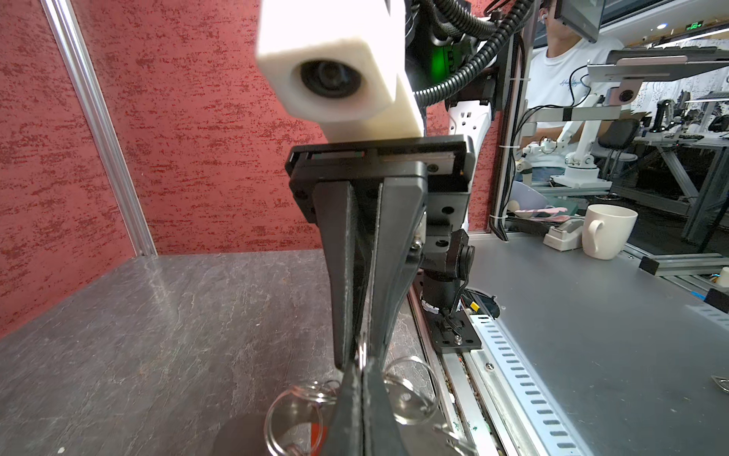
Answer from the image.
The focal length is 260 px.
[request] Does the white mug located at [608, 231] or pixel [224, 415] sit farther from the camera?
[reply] The white mug located at [608, 231].
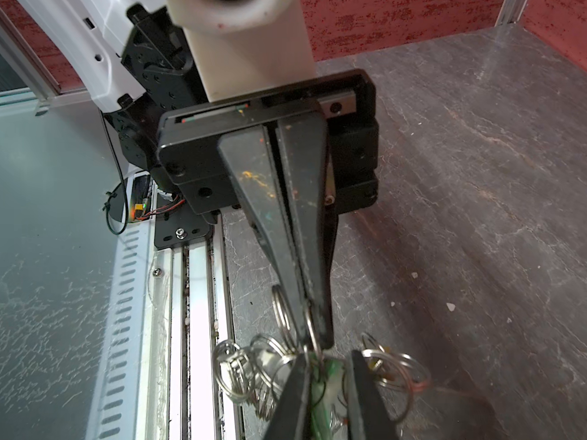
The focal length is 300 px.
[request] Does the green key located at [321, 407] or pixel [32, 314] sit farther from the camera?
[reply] Pixel [32, 314].
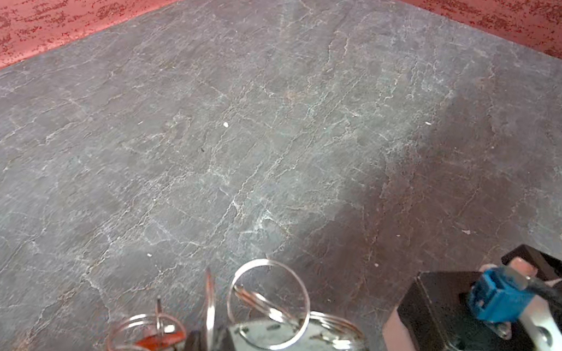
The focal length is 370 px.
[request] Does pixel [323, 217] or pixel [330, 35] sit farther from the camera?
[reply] Pixel [330, 35].
